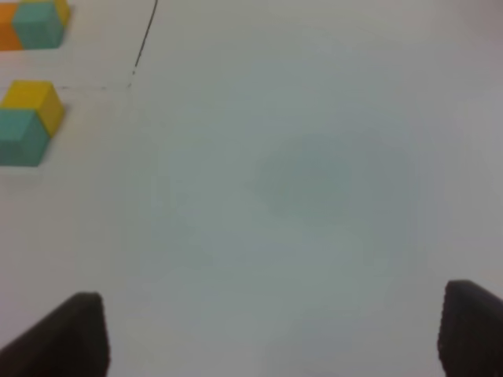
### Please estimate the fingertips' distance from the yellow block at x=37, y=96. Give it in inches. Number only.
15.8

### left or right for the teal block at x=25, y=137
left

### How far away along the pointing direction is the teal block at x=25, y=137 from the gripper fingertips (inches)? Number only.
12.3

